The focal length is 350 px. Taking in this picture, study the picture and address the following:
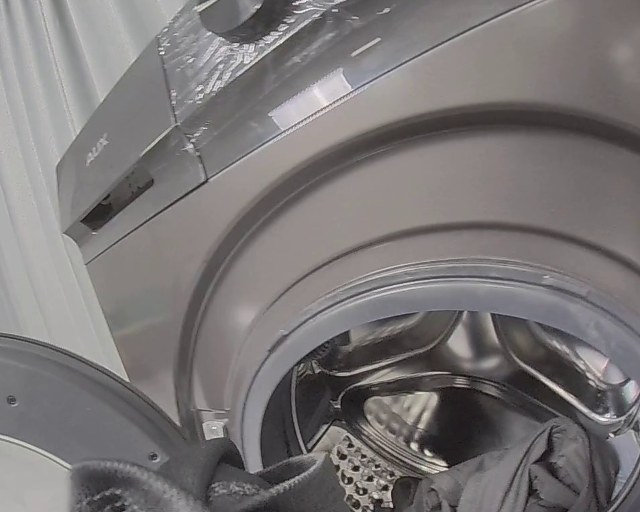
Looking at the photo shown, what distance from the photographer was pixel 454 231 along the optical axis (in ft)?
0.563

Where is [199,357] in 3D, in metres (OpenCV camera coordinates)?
(-0.094, 0.083, 0.262)

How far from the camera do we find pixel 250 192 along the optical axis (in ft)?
0.664

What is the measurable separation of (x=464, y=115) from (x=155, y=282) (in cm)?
23.6

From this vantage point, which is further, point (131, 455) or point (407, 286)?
point (131, 455)

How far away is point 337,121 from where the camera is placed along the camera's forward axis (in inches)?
6.75

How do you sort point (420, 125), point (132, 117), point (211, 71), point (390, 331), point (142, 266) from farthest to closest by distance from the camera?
point (390, 331) > point (142, 266) > point (132, 117) > point (211, 71) > point (420, 125)

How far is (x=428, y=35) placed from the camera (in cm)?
14.3

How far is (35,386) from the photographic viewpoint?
0.645 feet

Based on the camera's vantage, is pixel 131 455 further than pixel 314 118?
Yes

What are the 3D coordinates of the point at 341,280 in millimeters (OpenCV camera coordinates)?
(12, 13, 201)

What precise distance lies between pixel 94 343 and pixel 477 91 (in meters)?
1.495

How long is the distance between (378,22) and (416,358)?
42.5 cm

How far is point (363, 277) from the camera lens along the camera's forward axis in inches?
7.63

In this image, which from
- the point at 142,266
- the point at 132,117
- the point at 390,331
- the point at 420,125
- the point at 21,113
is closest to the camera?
the point at 420,125

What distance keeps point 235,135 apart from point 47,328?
1.799 meters

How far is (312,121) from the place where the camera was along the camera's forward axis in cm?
17.5

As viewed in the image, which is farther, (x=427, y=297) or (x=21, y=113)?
(x=21, y=113)

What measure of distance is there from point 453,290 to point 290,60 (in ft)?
0.446

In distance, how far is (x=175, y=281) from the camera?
0.813 feet

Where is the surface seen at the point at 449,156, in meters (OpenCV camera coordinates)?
(0.060, -0.044, 0.161)

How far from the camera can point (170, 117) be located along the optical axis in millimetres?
202

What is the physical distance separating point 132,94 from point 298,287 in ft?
0.616
